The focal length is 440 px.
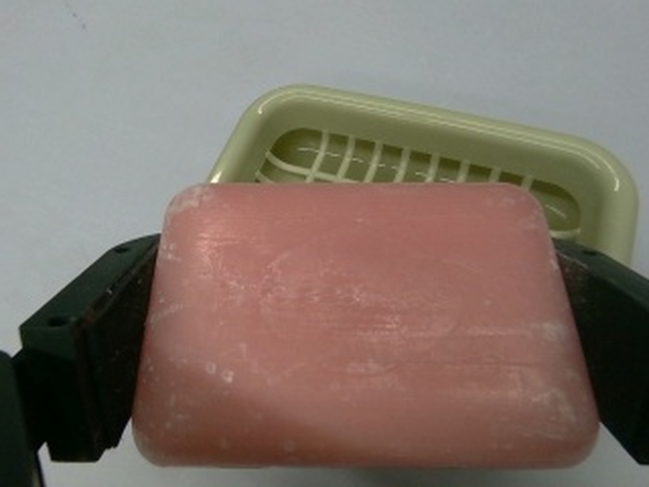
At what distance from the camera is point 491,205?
0.085m

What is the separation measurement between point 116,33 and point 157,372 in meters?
0.223

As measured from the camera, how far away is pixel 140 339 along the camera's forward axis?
7.8 centimetres

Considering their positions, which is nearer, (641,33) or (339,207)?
(339,207)

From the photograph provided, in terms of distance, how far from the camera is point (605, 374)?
76 mm

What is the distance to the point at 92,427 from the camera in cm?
6.5

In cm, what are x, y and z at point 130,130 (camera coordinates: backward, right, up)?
(-19.9, -8.9, 5.2)

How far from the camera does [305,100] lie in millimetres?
151

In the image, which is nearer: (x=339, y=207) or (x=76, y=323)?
(x=76, y=323)

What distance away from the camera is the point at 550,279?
0.257 ft

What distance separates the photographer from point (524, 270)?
7.8 cm

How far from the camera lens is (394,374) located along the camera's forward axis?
0.227ft

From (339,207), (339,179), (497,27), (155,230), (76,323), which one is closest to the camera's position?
(76,323)

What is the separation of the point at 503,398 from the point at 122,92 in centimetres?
21.3

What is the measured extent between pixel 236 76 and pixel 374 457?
0.183m

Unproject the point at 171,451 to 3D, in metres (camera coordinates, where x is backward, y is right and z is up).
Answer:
(-0.067, -0.024, -0.032)

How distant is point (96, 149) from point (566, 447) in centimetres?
20.5

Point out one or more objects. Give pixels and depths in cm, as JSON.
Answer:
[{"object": "pale green soap dish", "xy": [449, 143], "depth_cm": 14.3}]
